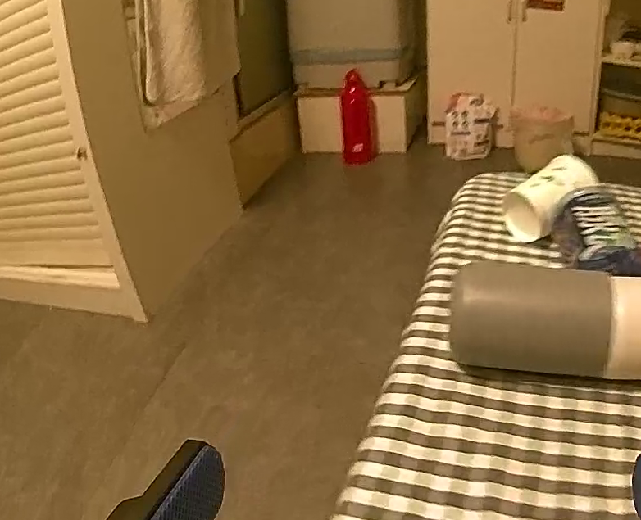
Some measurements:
In this photo, does point column 473, row 2 lie less than 310 cm from the point the shot was taken from?
yes
Please compare point column 434, row 112 and point column 314, row 479 and say which is nearer to the camera.
point column 314, row 479
Which is at a greater distance from the camera, point column 583, row 414 or point column 384, row 297?
point column 384, row 297
Judging from the image, how far is point column 548, row 201 from point column 434, row 112 (centimeters)?
roughly 176.7 cm
Note to self: check how much farther point column 111, row 388 is from the camera than point column 548, row 201. Answer in centimeters.
roughly 68.4 cm
How long would a straight line from point column 314, row 479 to point column 384, row 297 be (centimeters)?
roughly 54.3 cm
